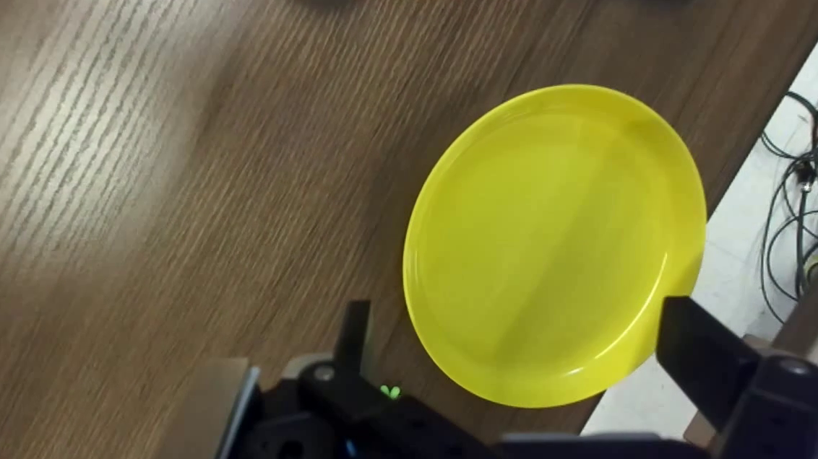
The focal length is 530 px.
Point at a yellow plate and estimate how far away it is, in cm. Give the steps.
Pixel: (553, 241)
Edge pixels: (464, 387), (641, 103)
Apparent size = √((641 - 464)² + (387 - 103)²) = 335 px
Actual size ≈ 17.8 cm
Distance = focal length · actual size / apparent size = 530 · 17.8 / 335 = 28.2 cm
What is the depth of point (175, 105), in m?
0.241
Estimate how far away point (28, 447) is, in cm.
26.3
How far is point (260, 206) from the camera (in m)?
0.262
